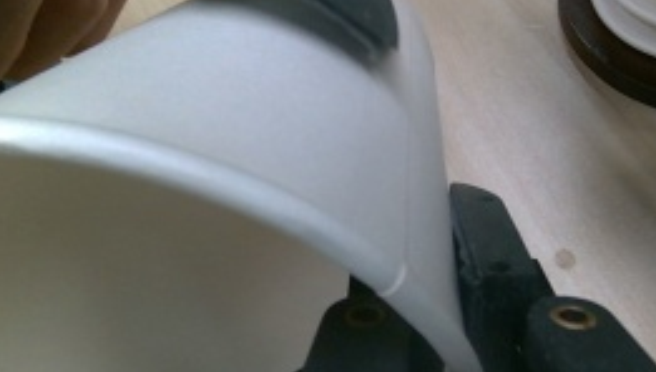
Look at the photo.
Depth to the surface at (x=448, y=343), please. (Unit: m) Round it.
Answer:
About 0.07 metres
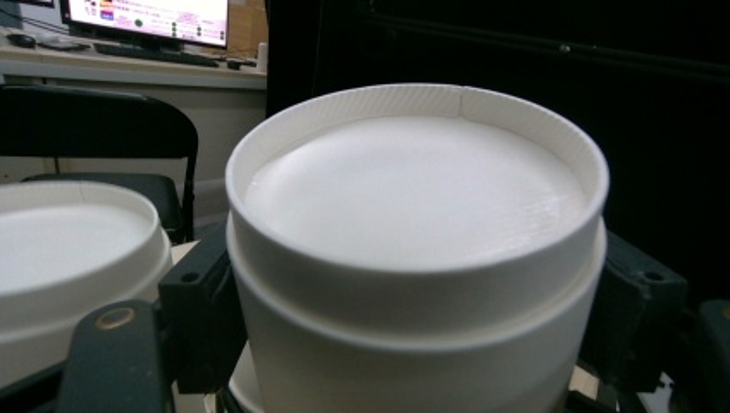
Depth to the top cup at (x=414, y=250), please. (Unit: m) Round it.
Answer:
About 0.07 metres
